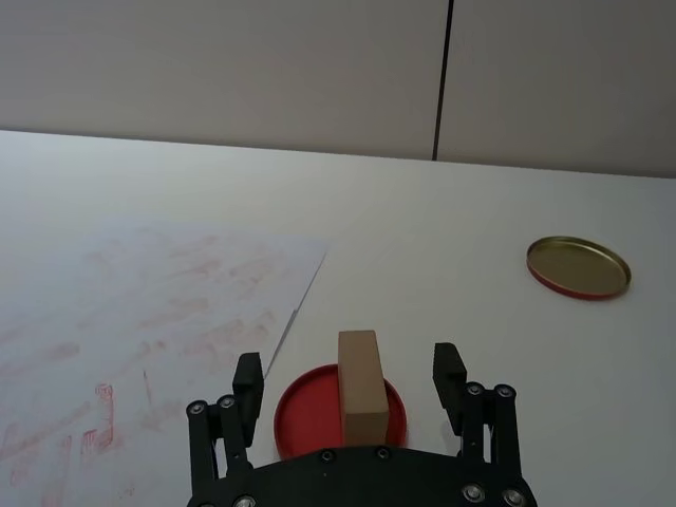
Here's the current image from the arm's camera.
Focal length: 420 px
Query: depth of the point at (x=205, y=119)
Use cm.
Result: 47.7 cm
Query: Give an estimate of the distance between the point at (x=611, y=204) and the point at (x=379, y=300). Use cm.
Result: 23.3 cm
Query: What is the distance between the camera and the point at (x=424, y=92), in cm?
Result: 40.4 cm
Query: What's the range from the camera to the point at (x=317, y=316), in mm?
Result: 272 mm
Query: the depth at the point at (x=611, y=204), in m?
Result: 0.356 m
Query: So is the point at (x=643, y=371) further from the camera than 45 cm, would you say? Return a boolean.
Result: false
